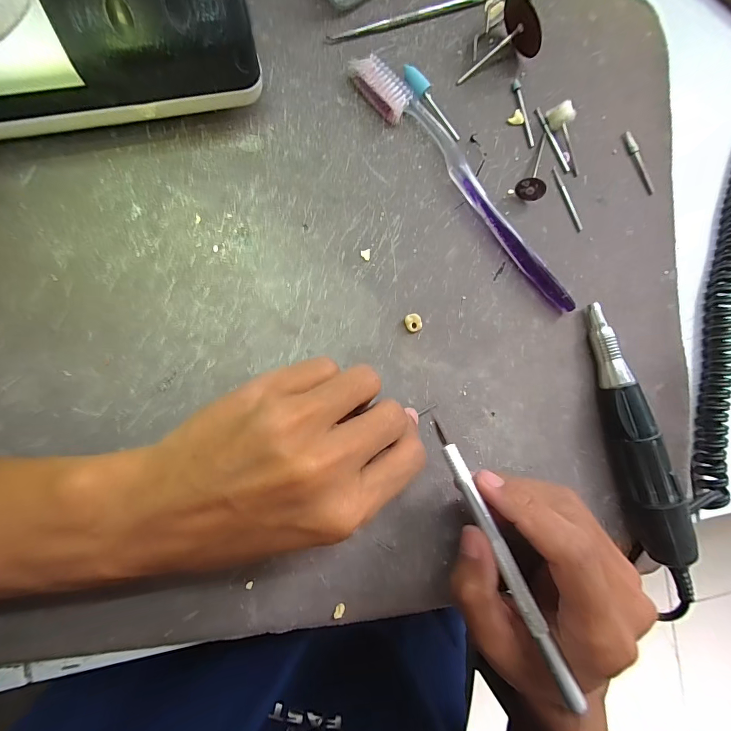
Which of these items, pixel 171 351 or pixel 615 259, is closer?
pixel 171 351

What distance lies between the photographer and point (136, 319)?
7.49 inches

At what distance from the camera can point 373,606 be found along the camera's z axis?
0.675ft

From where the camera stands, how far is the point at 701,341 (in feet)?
0.802

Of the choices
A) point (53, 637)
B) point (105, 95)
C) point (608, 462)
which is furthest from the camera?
point (608, 462)

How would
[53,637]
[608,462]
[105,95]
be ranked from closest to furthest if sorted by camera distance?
[105,95] → [53,637] → [608,462]

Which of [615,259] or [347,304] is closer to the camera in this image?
[347,304]

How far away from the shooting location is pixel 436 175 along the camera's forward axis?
21.9 centimetres

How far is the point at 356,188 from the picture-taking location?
0.691ft

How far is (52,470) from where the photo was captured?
140 mm

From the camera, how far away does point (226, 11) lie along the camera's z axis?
148mm

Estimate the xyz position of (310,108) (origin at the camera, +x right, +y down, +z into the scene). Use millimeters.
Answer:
(-32, -149, 208)

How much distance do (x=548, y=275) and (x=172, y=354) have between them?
0.219 m

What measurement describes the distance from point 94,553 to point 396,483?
119mm

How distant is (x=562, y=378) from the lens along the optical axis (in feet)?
0.744

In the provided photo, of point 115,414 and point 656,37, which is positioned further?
point 656,37

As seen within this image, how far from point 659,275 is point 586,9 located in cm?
18.3

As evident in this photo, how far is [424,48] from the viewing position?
22.0 cm

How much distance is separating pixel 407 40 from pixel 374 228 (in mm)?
119

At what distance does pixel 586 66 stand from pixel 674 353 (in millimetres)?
197

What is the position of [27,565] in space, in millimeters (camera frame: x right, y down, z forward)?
(-126, 75, 134)

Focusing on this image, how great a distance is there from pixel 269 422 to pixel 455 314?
0.134 metres

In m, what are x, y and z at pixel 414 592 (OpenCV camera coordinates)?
(0.029, 0.133, 0.211)
